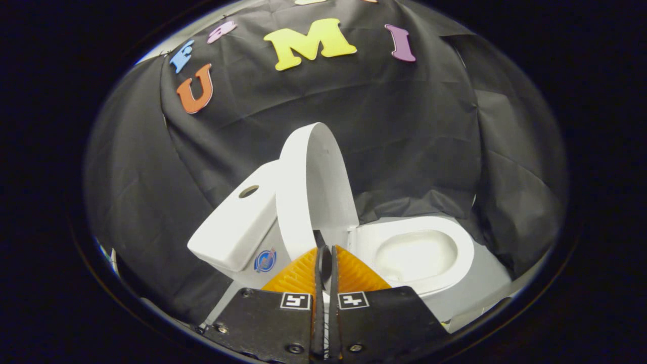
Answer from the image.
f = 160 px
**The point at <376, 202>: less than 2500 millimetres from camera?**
Yes.

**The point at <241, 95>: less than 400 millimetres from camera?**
No.

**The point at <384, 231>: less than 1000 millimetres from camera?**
Yes.

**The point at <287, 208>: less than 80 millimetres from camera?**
No.

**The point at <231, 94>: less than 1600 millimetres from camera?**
Yes.

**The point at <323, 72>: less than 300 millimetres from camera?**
No.

